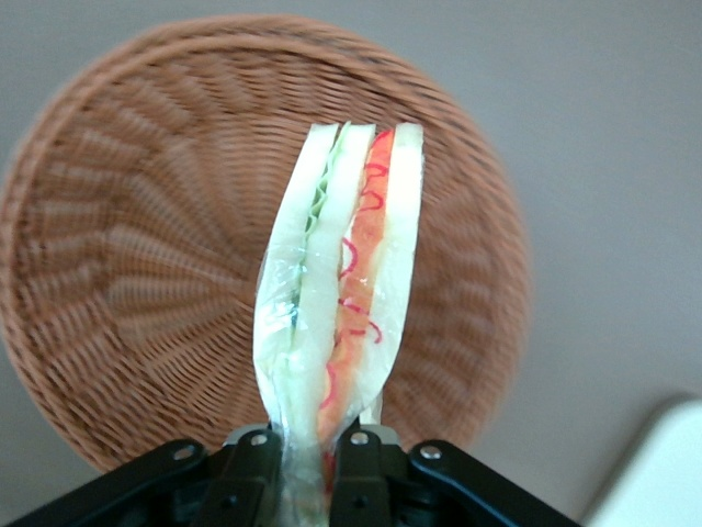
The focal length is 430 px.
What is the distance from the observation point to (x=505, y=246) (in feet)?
0.746

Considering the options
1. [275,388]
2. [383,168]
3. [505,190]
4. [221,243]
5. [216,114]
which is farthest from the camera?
[221,243]

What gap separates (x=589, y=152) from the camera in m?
0.274

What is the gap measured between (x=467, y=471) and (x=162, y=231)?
23.5 centimetres

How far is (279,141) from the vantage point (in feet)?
0.840

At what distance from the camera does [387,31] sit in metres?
0.256

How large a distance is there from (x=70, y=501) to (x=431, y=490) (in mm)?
81

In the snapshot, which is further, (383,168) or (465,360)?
(465,360)

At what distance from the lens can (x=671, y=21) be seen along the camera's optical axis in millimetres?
257

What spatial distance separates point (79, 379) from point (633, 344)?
0.373 metres

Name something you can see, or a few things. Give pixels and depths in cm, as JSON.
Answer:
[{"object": "sandwich", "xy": [313, 286], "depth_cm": 13.3}]

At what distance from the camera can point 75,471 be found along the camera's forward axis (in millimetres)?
313

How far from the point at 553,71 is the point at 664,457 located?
11.45 inches

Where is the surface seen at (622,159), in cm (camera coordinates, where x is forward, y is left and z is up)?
(27.5, -17.5, 7.1)

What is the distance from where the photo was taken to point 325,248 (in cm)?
13.7

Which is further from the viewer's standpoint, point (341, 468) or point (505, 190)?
point (505, 190)

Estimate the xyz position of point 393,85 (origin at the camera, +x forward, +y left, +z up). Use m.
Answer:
(0.207, -0.019, 0.090)

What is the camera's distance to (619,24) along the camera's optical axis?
257 millimetres
